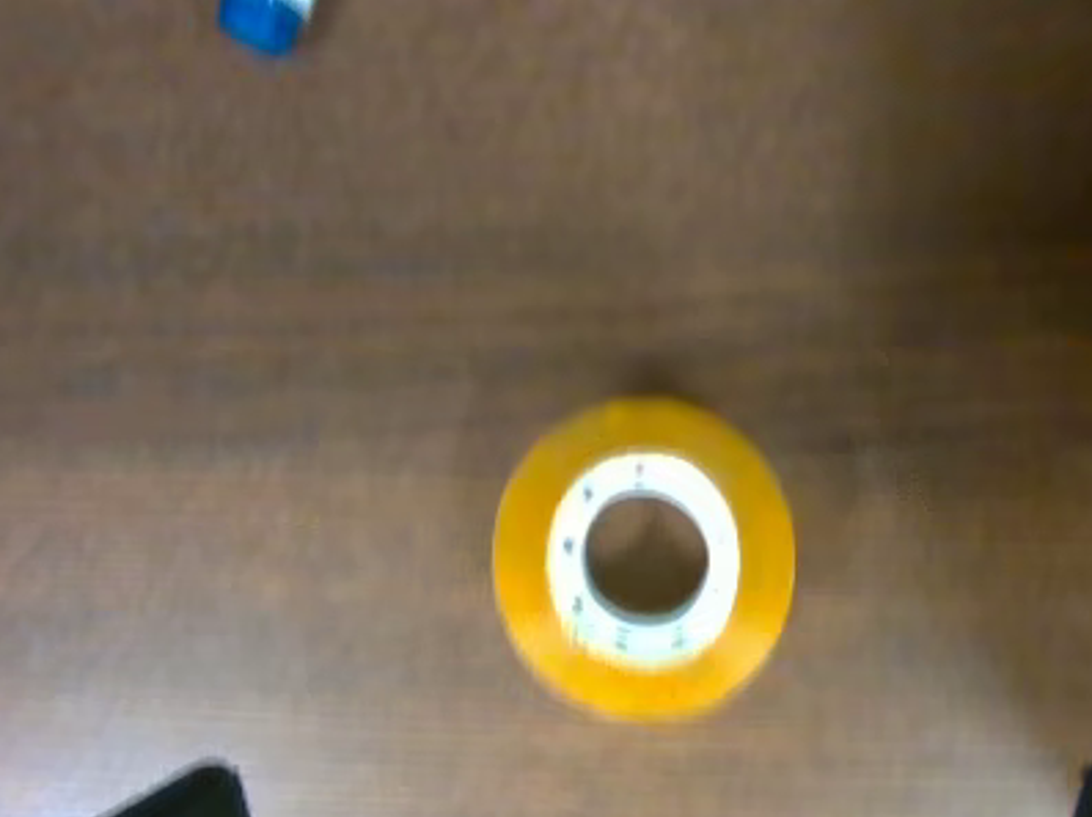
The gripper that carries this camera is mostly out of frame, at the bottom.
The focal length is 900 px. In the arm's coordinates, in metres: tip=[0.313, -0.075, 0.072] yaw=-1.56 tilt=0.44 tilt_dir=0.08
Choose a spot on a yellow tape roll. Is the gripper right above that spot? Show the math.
Yellow tape roll: at (636, 667)
Where the gripper would land: (679, 675)
Gap right in the picture ≈ -0.008 m
Gap up in the picture ≈ 0.001 m
Picture right, in the arm's axes = (cos(yaw), sin(yaw)) = (cos(-1.56), sin(-1.56)) = (0.011, -1.000)
Picture up, in the arm's axes = (-sin(yaw), cos(yaw)) = (1.000, 0.011)
Move = gap right × picture right + gap up × picture up = -0.008 × (0.011, -1.000) + 0.001 × (1.000, 0.011) = (0.001, 0.008) m
Goal = tip + move = (0.313, -0.075) + (0.001, 0.008) = (0.314, -0.067) m
Length of the move = √(0.001² + 0.008²) = 0.008 m
Lined up (within 0.02 m)? 0.008 < 0.02, so yes
